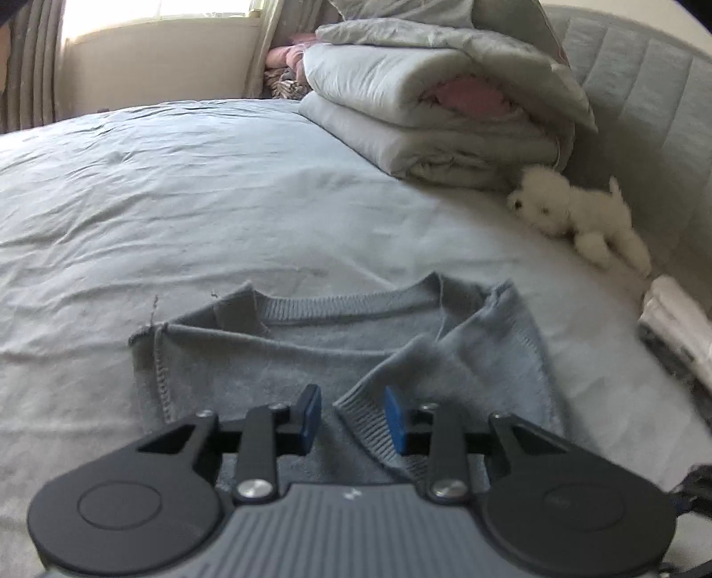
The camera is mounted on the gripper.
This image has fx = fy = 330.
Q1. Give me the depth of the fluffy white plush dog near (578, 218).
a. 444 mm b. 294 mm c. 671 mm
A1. a.

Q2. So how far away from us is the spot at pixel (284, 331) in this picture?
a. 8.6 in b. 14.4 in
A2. a.

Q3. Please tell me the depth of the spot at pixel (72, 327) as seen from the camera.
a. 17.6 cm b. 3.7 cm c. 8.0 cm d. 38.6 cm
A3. a.

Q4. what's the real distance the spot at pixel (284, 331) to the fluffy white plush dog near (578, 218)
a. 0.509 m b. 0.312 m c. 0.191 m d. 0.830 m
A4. a.

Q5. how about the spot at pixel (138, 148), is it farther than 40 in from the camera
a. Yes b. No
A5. b.

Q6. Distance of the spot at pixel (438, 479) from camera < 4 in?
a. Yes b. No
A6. a.

